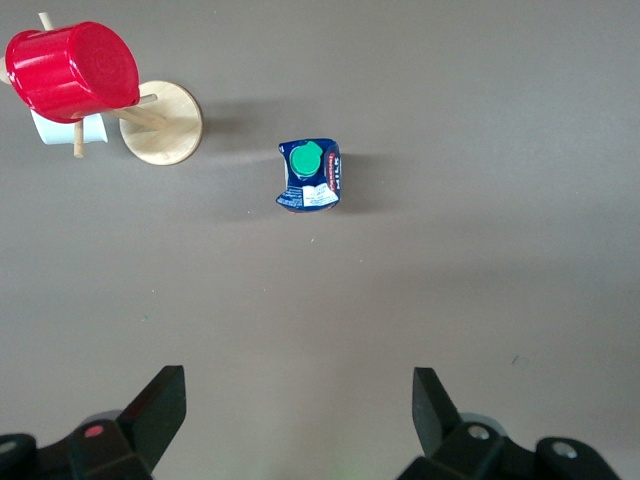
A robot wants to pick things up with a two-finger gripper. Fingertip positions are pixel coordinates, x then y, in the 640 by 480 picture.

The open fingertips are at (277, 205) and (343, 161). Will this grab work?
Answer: Yes

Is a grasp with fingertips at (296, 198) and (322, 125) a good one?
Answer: No

